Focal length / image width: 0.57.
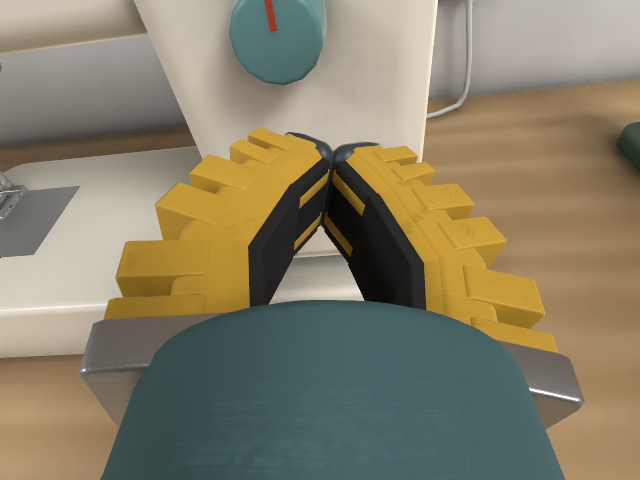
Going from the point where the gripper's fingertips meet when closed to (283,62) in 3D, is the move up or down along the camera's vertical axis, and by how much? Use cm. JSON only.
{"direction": "up", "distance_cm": 4.4}

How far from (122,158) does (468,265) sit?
0.36 metres

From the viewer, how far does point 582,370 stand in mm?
243

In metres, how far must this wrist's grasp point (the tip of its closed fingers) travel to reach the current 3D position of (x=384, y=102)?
0.06

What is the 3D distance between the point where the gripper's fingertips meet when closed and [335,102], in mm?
56

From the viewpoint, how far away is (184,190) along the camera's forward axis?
8.4 cm

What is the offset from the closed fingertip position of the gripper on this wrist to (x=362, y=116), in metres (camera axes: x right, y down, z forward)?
(0.016, -0.039, 0.040)

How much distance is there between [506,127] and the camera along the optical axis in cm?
42.9

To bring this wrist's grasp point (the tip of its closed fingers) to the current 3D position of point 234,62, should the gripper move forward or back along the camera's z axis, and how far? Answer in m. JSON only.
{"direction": "forward", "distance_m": 0.024}

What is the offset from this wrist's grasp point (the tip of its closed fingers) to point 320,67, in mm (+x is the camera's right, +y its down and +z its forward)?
(-2, -53, 25)

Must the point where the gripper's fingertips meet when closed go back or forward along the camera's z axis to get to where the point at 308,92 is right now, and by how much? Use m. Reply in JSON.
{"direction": "forward", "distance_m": 0.033}

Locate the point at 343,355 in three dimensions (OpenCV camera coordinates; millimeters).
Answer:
(3, 13, 42)

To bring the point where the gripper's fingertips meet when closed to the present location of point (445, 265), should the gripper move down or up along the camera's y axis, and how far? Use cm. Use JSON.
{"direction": "down", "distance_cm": 1.9}

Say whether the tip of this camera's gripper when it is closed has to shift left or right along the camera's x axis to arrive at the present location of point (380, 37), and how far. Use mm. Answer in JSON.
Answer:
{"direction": "right", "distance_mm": 20}

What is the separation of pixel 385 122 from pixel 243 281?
11.5cm

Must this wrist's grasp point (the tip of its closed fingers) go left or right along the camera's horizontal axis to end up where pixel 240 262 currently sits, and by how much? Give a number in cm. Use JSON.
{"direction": "left", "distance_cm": 1.8}

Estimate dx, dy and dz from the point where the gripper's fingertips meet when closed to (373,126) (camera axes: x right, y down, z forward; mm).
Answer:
(21, -36, 44)

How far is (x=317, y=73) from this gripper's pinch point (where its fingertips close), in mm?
58

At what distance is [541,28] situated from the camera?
427mm

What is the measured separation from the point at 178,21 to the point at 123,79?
421 mm
